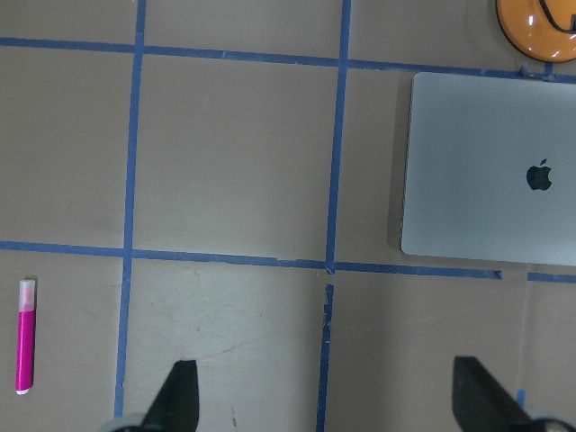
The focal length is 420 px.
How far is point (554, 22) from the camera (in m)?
0.475
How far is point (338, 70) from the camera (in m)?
0.491
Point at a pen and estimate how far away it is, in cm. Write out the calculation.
Location: (27, 305)
Opposite edges: (23, 393), (27, 280)
Span in pixels = √((27 − 23)² + (393 − 280)²) = 113 px
Physical span ≈ 13.3 cm
Distance = focal length × physical span ÷ span in pixels = 420 × 13.3 ÷ 113 = 49.4 cm
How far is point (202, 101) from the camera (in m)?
0.490
